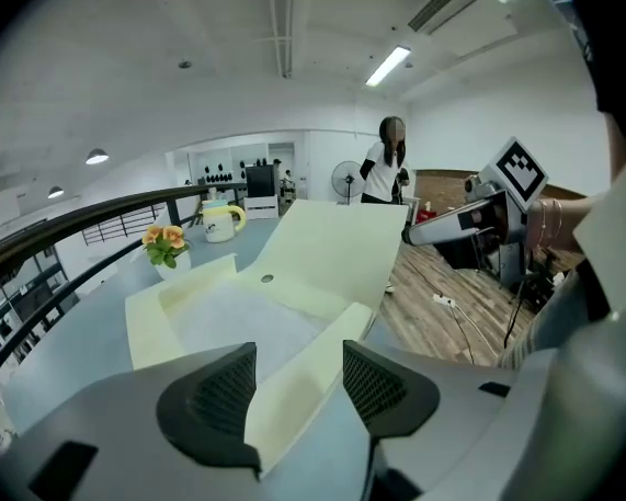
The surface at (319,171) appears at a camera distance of 3.59 m.
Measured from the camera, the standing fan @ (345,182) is 3.60 m away.
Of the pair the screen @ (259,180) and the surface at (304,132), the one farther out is the surface at (304,132).
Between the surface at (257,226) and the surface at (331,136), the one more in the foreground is the surface at (257,226).
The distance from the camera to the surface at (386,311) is 1.29 m.
